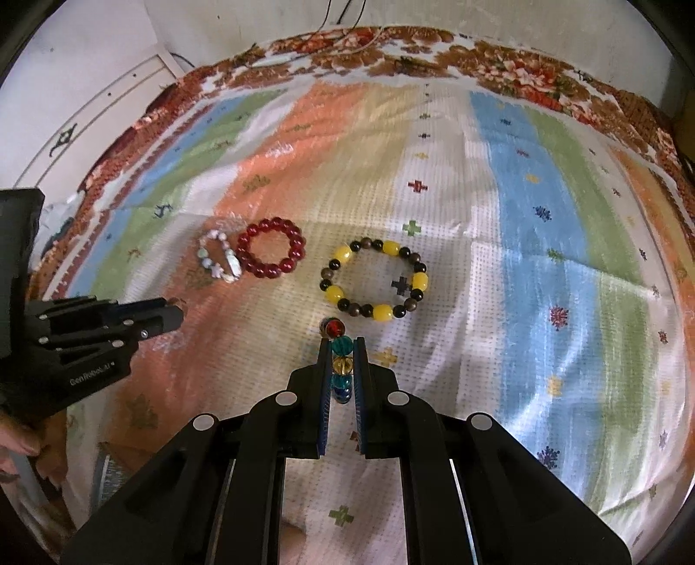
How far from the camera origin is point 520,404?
0.473 feet

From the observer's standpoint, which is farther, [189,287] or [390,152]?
[390,152]

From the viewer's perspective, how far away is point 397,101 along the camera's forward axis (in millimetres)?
367

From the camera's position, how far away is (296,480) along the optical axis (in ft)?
0.46

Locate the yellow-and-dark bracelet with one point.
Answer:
[374,280]

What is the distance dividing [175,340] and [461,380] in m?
0.24

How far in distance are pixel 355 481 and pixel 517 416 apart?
118mm

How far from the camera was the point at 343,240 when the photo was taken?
23.3 cm

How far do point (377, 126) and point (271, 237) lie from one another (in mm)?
229

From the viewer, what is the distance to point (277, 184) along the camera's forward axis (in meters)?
0.29

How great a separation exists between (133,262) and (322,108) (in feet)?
1.23

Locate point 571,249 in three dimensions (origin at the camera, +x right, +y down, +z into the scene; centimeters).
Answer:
(22.5, -3.6, 19.5)

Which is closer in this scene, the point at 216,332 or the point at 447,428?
the point at 447,428

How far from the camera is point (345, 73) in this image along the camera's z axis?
1.584 feet

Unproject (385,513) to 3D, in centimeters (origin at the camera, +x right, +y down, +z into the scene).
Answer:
(2.4, 14.1, 11.9)

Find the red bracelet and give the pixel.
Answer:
[271, 248]

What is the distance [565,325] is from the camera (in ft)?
0.54

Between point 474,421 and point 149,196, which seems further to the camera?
point 149,196

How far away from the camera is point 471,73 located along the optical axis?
1.404ft
